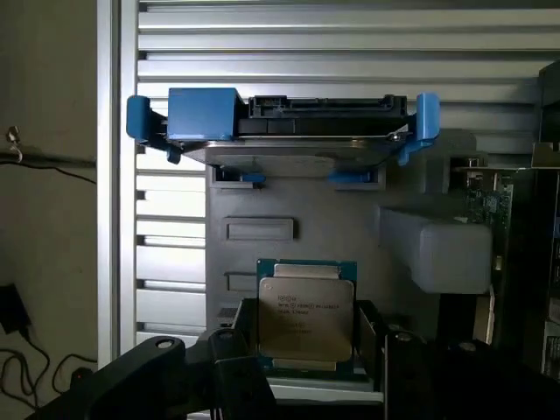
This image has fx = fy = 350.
[request] Check whether the distance from the camera to the surface at (128,285) exceeds 7 in. (yes/no)
[reply] yes
[request] Checking: how far is the surface at (14,134) from my camera right now?
[reply] 19.7 in
[request] Which has the larger distance to the camera, the surface at (464,35) or the surface at (317,119)?
[reply] the surface at (464,35)
[request] Camera-to-surface at (47,29) range?
[reply] 45.8 in
